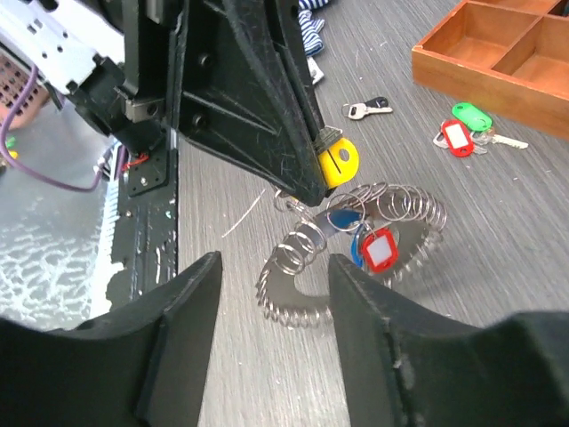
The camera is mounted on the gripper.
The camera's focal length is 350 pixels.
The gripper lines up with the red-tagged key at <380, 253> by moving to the right.
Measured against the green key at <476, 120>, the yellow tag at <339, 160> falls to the left in the image.
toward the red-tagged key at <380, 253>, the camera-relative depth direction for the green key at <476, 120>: closer
